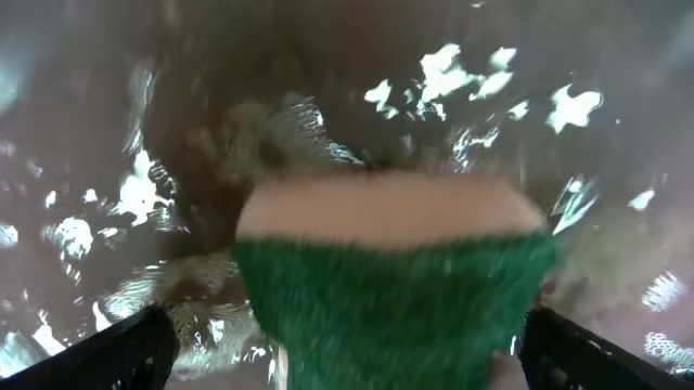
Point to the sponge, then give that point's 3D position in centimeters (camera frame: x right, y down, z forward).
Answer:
[392, 303], at (0.8, 2.1, 6.8)

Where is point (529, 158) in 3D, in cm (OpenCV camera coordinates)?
(3.9, -0.8, 7.6)

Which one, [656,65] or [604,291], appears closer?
[656,65]

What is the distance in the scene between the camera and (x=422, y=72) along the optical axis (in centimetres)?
6.9

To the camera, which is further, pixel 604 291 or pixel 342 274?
pixel 604 291

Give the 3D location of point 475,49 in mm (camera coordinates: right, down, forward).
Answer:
(24, -28, 67)

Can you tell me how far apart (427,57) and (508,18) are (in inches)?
0.63

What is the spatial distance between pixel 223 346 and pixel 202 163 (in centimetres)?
5.1

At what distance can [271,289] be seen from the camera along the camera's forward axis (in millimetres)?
72

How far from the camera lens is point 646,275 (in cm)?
8.9

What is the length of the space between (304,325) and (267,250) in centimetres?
1.7

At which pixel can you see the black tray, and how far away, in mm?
(88,129), 72 mm

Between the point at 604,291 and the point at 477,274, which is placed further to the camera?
the point at 604,291

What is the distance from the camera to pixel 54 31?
0.213 feet

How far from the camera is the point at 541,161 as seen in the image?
76 mm

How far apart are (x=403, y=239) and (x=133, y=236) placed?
2.49 inches

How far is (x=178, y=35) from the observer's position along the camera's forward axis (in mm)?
65

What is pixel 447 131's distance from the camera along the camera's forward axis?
73 mm

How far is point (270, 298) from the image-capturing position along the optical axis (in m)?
0.073
